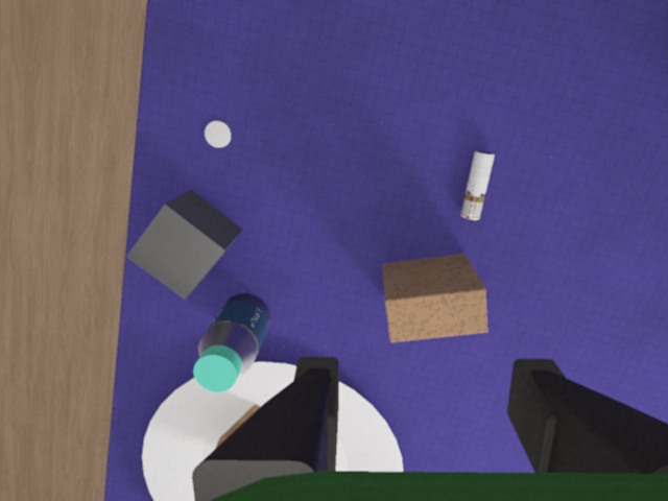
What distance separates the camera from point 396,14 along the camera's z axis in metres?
0.33

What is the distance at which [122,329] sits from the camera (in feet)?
1.40

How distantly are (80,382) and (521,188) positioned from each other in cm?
160.4

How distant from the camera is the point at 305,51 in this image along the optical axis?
0.34 m

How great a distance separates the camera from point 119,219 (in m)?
1.37

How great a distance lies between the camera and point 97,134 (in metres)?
1.29

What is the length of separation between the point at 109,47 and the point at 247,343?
3.795 feet

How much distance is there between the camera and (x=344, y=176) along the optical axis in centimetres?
36.9

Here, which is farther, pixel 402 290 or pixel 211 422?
pixel 211 422

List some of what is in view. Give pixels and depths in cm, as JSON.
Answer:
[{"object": "battery", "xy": [477, 185], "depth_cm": 35.0}, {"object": "box", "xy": [433, 299], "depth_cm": 31.9}, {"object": "coin", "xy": [217, 134], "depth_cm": 36.3}, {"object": "cube", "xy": [184, 242], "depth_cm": 34.1}, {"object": "bottle", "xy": [232, 342], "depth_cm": 34.2}]

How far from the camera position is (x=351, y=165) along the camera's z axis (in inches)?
14.40

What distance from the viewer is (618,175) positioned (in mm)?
354

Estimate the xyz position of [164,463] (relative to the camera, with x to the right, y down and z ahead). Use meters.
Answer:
(-0.161, 0.203, 0.458)

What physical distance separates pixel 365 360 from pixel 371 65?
0.803 feet

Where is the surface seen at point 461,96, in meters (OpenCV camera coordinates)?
(0.094, -0.113, 0.344)

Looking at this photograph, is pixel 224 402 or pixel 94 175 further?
pixel 94 175

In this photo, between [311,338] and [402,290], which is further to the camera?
[311,338]

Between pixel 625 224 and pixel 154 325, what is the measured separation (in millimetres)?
401
